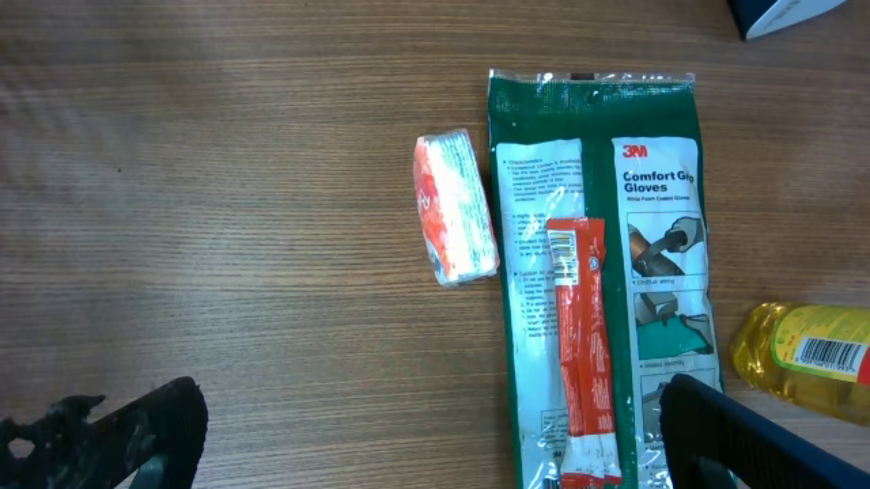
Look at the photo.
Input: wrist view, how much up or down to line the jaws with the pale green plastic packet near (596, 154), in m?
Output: 0.005 m up
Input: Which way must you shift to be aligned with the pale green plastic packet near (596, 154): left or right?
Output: right
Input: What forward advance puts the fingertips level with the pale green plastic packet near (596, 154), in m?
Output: approximately 0.191 m
